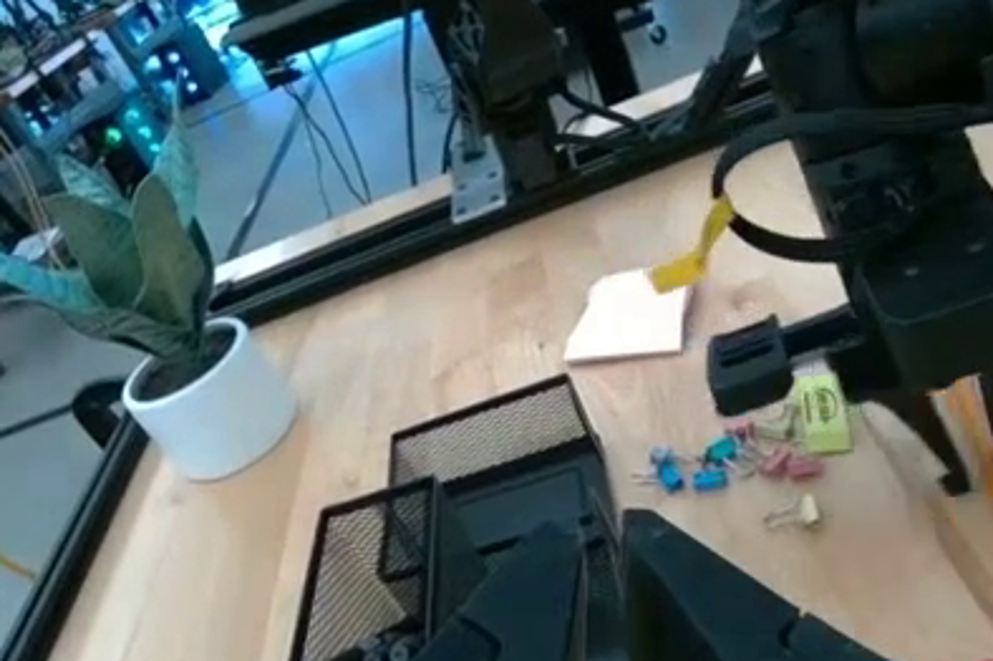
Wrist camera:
A person stands in front of the camera, facing it. Which of their hands, left or right, is nearer to the yellow eraser @ column 822, row 432? left
In the camera image, does the yellow eraser @ column 822, row 432 fail to be on the gripper's left? yes
